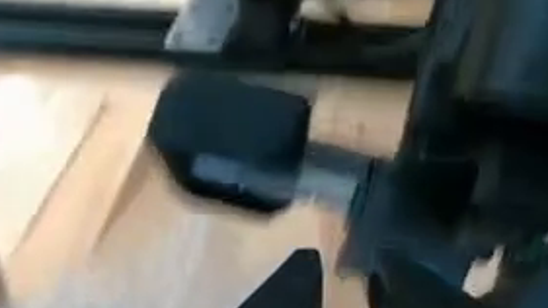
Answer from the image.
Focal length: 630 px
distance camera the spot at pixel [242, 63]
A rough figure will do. I'd say 22 inches.
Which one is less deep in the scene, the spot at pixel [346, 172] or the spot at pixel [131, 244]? The closer one is the spot at pixel [346, 172].
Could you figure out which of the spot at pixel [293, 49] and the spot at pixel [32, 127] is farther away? Farther: the spot at pixel [293, 49]
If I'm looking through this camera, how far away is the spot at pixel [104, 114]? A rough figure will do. It's about 20 inches away.
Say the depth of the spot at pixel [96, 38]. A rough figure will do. The camera is 24 inches from the spot at pixel [96, 38].
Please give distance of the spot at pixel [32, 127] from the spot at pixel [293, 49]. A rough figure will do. Approximately 9 inches.
